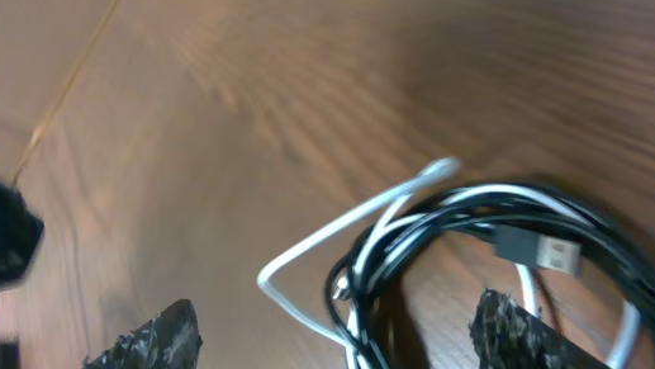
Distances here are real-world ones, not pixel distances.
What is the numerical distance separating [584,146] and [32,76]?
79.1 centimetres

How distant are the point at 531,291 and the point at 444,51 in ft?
0.452

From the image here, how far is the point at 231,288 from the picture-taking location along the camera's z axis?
27.9cm

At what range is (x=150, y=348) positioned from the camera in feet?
0.232

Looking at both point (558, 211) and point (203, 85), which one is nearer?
point (558, 211)

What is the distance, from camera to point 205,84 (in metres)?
0.398

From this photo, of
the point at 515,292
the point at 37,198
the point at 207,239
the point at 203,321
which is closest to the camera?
the point at 515,292

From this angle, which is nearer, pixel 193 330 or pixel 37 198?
pixel 193 330

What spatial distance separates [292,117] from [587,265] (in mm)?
205

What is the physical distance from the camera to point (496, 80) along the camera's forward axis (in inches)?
8.16

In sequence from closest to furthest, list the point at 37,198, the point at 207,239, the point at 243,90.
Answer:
1. the point at 207,239
2. the point at 243,90
3. the point at 37,198

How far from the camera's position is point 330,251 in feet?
0.776

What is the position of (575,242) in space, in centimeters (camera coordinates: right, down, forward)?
(9.7, 2.3, 16.0)

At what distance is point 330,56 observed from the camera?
29.6cm

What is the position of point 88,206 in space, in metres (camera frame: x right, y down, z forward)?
(-0.284, 0.026, 0.483)

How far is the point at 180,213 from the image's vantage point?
34.9cm

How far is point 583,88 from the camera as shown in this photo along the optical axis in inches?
7.09

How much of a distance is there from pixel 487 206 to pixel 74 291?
1.430ft

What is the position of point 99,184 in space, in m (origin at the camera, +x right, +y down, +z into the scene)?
(-0.270, 0.000, 0.482)

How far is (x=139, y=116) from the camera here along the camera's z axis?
47.2 cm

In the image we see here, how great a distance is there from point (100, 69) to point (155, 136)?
28.6 cm

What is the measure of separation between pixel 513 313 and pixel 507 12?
18.8 centimetres

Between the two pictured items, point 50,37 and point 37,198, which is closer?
point 37,198
